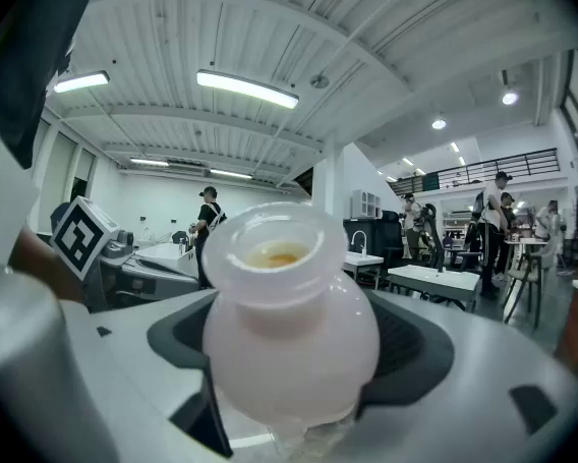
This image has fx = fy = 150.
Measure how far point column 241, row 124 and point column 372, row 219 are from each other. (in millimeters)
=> approximately 2604 millimeters
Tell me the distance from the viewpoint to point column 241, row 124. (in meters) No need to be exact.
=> approximately 2.14 meters
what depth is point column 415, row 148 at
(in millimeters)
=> approximately 4793 millimeters
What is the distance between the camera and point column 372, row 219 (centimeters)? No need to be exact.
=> approximately 210 centimeters
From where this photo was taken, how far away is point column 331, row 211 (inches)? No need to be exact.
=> approximately 94 inches
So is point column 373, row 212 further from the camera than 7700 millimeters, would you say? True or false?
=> false
